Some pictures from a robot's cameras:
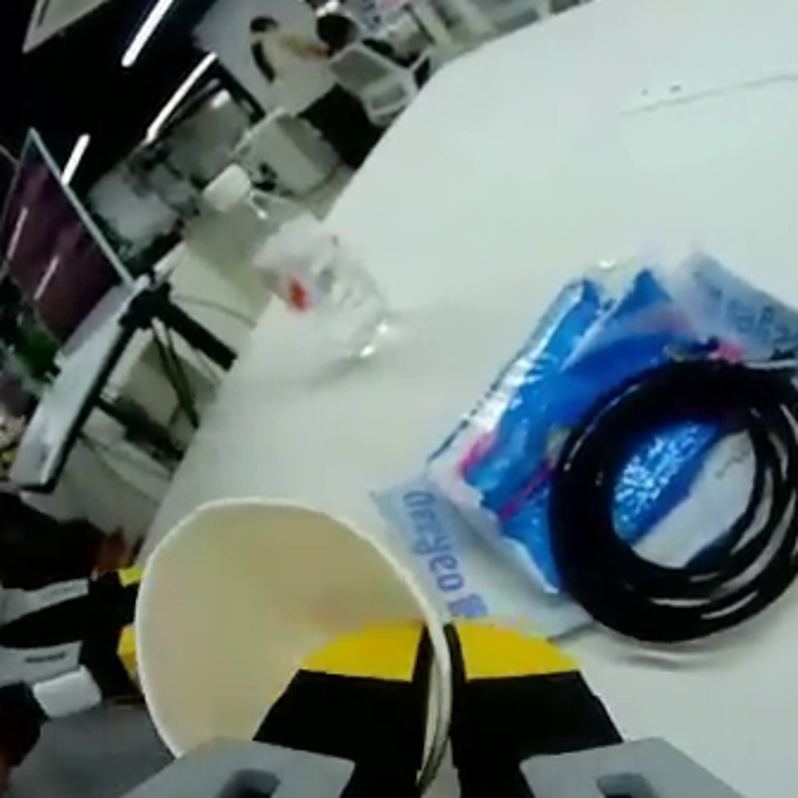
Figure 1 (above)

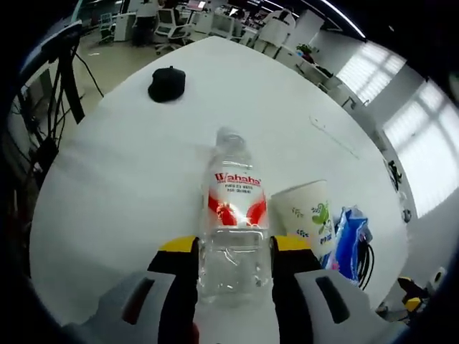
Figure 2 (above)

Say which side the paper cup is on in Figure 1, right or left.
left

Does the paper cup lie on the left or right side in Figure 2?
right

